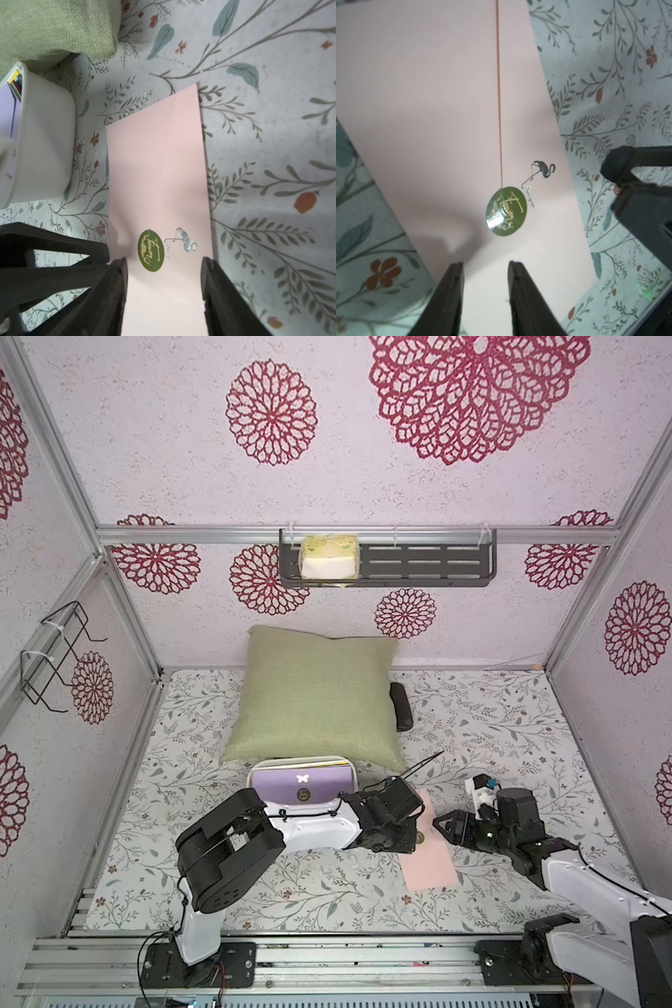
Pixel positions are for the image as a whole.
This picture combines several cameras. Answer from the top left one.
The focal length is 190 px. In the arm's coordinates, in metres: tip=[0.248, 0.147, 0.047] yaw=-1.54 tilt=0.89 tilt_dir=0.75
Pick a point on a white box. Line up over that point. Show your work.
White box: pixel (48, 139)
Where the gripper would land: (202, 254)
Gap right in the picture ≈ -0.166 m
Gap up in the picture ≈ 0.093 m
Picture right, in the arm's axes = (cos(yaw), sin(yaw)) = (cos(-1.54), sin(-1.54)) = (0.031, -1.000)
Picture up, in the arm's axes = (-sin(yaw), cos(yaw)) = (1.000, 0.031)
Move = gap right × picture right + gap up × picture up = -0.166 × (0.031, -1.000) + 0.093 × (1.000, 0.031) = (0.088, 0.169) m
Target = tip + move = (0.248, 0.147) + (0.088, 0.169) = (0.336, 0.316) m
Distance to move = √(0.088² + 0.169²) = 0.191 m
Lined up to begin with (within 0.02 m)? 0.191 ≥ 0.02, so no
